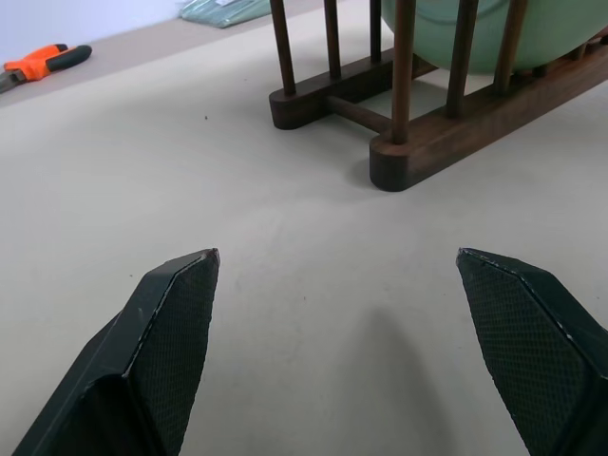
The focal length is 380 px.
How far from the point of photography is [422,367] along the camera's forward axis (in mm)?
110

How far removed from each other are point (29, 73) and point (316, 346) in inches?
18.50

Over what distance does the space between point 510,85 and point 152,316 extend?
226 mm

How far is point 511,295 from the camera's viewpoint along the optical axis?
0.08m

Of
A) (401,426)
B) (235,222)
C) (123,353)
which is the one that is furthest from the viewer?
(235,222)

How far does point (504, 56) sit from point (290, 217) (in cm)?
13.7

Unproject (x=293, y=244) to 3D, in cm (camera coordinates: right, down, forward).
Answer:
(-0.4, 0.6, 15.7)

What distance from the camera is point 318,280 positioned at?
14.0 cm

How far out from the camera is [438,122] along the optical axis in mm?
187

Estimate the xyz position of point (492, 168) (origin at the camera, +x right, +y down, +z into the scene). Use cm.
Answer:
(9.3, -3.0, 18.5)

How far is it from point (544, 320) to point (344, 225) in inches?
3.99

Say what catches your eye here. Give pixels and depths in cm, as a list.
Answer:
- green plate (495,32): 19.4 cm
- wooden dish rack (429,142): 17.4 cm

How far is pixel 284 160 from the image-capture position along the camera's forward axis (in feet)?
0.70

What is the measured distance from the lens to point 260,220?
0.561 ft

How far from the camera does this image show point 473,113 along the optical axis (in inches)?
7.49

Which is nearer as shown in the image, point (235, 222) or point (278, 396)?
point (278, 396)

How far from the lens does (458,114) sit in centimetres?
18.7

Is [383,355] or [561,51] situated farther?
[561,51]
